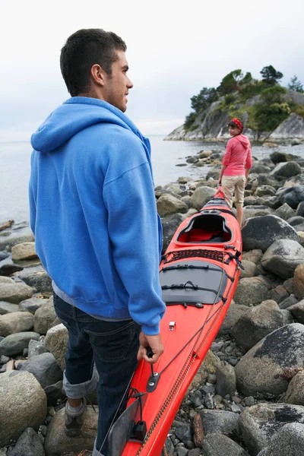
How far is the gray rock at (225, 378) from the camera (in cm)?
278.7
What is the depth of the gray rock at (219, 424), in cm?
241.6
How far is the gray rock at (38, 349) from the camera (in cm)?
346.9
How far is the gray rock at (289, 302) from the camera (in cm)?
399.3
